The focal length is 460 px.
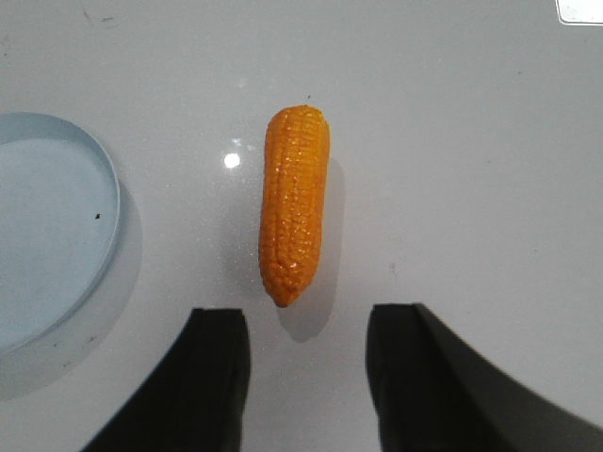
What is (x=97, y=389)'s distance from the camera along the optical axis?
29.0 centimetres

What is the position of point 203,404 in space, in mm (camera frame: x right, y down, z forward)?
(-16, 33, 80)

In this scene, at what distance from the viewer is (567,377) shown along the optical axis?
0.909 ft

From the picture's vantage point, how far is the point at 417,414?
0.081 meters

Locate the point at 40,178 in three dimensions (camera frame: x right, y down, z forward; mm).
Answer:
(-193, -28, 351)

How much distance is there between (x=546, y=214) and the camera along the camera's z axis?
0.317m

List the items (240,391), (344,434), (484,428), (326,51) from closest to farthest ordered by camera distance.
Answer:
(484,428)
(240,391)
(344,434)
(326,51)

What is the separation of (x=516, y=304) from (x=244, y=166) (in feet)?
0.681

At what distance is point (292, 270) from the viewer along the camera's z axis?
0.272m

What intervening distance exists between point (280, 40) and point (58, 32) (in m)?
0.198

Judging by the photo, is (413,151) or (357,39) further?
(357,39)

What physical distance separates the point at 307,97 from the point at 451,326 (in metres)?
0.201

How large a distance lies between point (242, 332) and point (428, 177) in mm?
258

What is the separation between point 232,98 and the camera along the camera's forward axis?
0.372 meters

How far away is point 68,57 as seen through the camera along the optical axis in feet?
1.312

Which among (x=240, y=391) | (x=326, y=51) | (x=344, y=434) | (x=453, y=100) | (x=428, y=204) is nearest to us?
(x=240, y=391)

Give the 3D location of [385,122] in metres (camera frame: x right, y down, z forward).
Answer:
(0.067, -0.070, 0.354)

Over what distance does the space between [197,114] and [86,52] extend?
0.123 metres

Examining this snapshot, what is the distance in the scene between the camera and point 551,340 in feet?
0.937

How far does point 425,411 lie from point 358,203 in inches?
9.92

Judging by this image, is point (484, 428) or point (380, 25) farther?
point (380, 25)

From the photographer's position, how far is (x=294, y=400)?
281mm

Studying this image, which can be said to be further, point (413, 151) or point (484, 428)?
point (413, 151)
